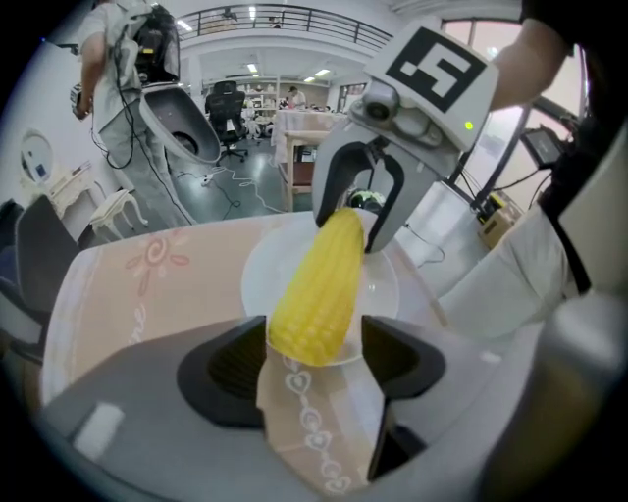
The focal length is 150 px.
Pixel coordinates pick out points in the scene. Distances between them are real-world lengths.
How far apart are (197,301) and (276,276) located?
0.262 ft

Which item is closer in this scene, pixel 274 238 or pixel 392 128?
pixel 392 128

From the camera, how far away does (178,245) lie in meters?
0.143

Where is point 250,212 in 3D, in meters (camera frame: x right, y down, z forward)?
(-0.592, -0.304, 1.277)

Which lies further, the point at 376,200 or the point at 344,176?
the point at 376,200

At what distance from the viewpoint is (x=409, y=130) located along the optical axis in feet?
0.264

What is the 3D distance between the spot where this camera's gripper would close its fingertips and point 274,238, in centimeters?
9.7

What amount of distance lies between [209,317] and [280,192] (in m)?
1.579

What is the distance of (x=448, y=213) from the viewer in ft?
5.546

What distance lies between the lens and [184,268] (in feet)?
0.420

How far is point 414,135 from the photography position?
0.081 meters

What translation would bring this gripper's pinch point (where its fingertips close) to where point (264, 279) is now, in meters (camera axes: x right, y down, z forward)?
(-0.057, -0.020, 0.025)

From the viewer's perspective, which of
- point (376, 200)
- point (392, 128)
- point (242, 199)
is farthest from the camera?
point (242, 199)

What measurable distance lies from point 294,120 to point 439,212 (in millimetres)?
2064

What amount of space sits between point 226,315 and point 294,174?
932mm

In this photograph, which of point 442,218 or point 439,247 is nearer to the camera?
point 439,247

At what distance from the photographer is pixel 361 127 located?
4.16 inches

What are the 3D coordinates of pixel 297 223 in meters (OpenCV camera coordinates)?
(-0.022, -0.028, 0.183)

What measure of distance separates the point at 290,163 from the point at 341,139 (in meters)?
0.659

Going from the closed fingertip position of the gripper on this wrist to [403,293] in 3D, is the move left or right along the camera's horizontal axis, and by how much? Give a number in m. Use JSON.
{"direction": "right", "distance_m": 0.090}

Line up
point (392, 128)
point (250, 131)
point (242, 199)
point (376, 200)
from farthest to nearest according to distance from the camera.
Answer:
point (250, 131)
point (242, 199)
point (376, 200)
point (392, 128)

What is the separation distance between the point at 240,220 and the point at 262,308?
12.2cm

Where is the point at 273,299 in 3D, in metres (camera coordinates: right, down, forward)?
(-0.038, 0.050, 0.127)

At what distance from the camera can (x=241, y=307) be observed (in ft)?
0.386

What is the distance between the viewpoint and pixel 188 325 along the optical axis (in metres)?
0.096

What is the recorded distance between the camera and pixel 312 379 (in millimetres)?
90

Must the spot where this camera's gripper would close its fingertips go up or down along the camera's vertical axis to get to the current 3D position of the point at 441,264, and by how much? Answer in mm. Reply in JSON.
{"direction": "down", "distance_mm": 118}
